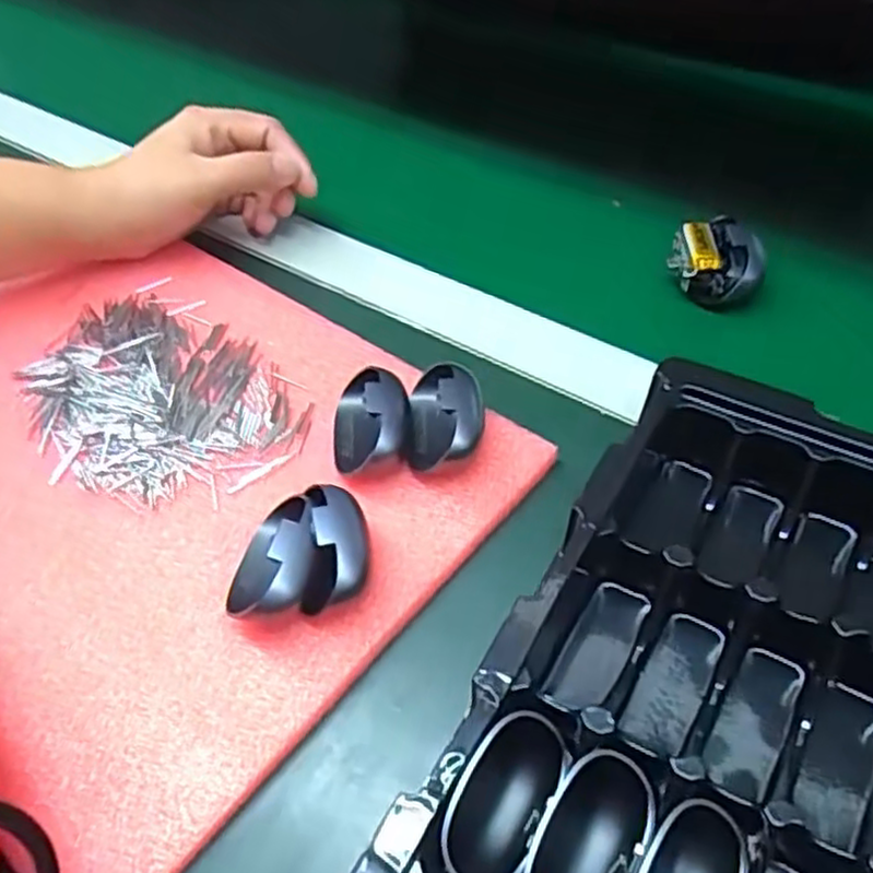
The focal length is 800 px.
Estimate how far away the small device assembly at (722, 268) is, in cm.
43.8
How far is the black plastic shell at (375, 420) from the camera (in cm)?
37.1
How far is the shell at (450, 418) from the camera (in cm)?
36.7
